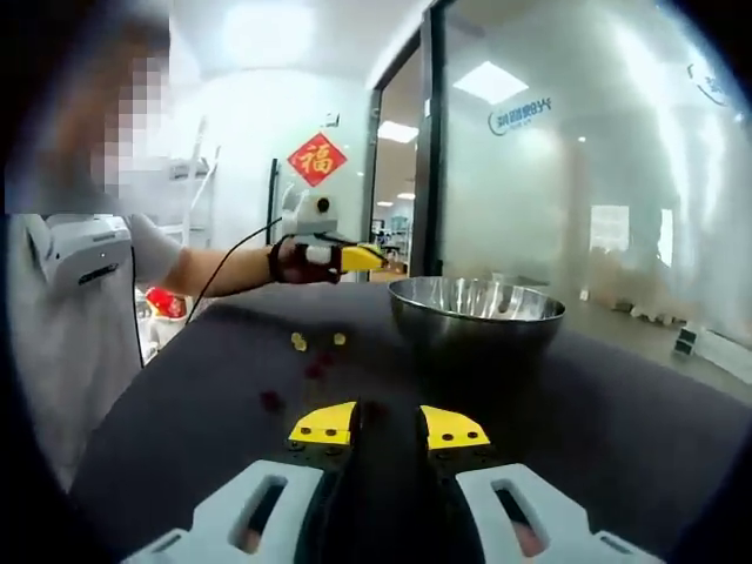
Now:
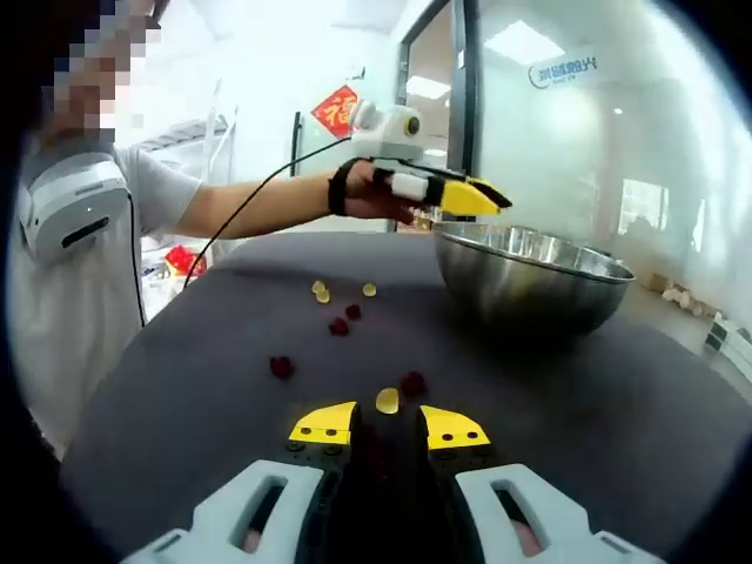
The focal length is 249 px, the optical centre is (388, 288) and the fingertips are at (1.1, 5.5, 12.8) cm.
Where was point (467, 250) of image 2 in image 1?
[412, 307]
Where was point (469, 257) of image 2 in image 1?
[416, 313]
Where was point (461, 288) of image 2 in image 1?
[413, 337]
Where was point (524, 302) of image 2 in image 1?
[465, 347]
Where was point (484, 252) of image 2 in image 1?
[426, 309]
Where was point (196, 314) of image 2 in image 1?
[192, 359]
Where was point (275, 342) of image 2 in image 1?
[261, 383]
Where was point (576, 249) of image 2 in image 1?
[518, 291]
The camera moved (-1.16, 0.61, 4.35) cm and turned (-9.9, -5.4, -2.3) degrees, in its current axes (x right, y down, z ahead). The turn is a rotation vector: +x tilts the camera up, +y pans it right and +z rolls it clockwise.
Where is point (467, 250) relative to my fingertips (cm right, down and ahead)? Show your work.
Same point in image 1: (412, 307)
Lens distortion: small
With the camera's turn undone = (412, 307) rotated by (9.9, 5.4, 2.3) degrees = (436, 265)
Disparity in x = 436 − 467 = -31 px
Pixels from centre = 436 − 388 = 48 px
Depth = (focal length × move right − pixels from centre × move ahead) ÷ disparity = (249 × (-1.16) − 48 × 4.35) ÷ (-31) = (-288.84 − 208.8) ÷ (-31) = -497.64 ÷ (-31) = 16.1 cm
Right of the camera ≈ 5.3 cm
Down from the camera ≈ -2.6 cm
Offset = (right, down, depth) − fingertips = (5.3, -2.6, 16.1) − (1.1, 5.5, 12.8) = (4.2, -8.1, 3.3) cm
Would the fingertips close on that exact spot? no
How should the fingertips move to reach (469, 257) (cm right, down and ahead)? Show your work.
Same point in image 1: (416, 313)
Lens distortion: too large to triangulate
Depth by eye ≈ 15.8 cm
Right of the camera ≈ 5.4 cm
Down from the camera ≈ -2.0 cm
Offset = (right, down, depth) − fingertips = (5.4, -2.0, 15.8) − (1.1, 5.5, 12.8) = (4.3, -7.5, 3.0) cm
Would the fingertips close on that exact spot? no
